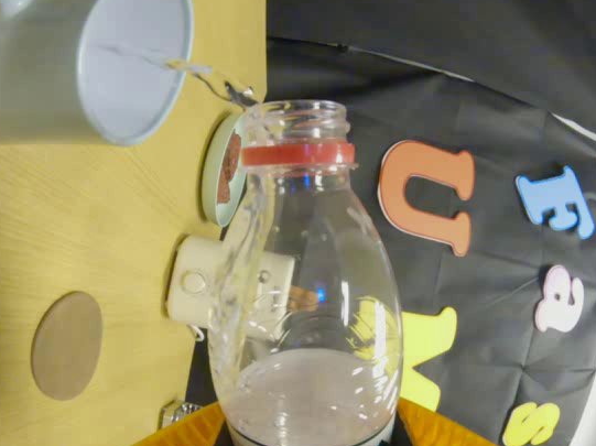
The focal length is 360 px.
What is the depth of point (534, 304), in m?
1.012
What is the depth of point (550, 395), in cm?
98.4
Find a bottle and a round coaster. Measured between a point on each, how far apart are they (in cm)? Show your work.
Bottle: at (303, 316), depth ≈ 8.9 cm
Round coaster: at (73, 322), depth ≈ 25.9 cm
Gap in the image plane ≈ 21.1 cm
Depth gap = 25.9 - 8.9 = 17.0 cm
Straight-line distance = √(gap in the image plane² + depth gap²) = √(21.1² + 17.0²) = 27.1 cm
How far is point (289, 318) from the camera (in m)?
0.089
